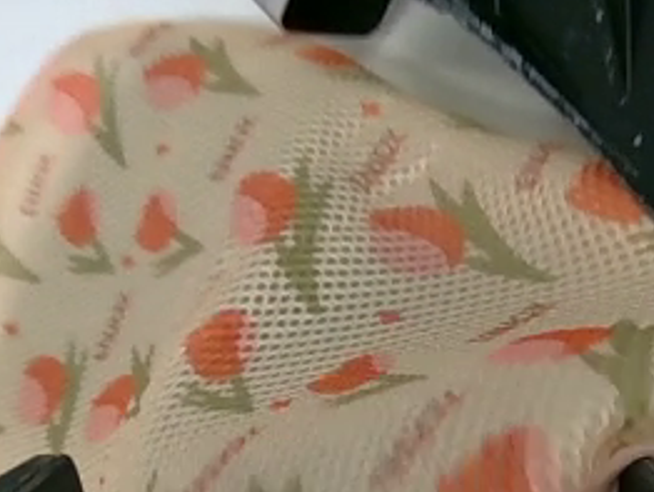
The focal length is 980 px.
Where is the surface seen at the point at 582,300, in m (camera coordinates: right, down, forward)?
(0.053, 0.012, 0.207)

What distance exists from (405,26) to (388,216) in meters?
0.108

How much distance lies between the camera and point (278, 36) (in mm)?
305

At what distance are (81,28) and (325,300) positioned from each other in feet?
0.894

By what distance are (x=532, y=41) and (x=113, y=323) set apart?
5.68 inches

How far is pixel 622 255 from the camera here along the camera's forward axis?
208 mm

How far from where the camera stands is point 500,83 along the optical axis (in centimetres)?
29.7

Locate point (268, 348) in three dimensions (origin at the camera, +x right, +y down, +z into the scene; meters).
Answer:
(-0.015, 0.024, 0.231)

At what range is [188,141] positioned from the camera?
29.7 centimetres

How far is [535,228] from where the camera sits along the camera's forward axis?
0.222 m

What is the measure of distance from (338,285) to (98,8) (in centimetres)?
26.6

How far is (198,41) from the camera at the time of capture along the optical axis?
0.313 metres

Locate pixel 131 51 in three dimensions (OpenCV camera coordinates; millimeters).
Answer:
(-64, -62, 325)

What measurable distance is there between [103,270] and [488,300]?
13.2 centimetres

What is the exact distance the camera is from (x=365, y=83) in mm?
276

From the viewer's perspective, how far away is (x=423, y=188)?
0.796 ft

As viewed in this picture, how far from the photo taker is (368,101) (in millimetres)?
268
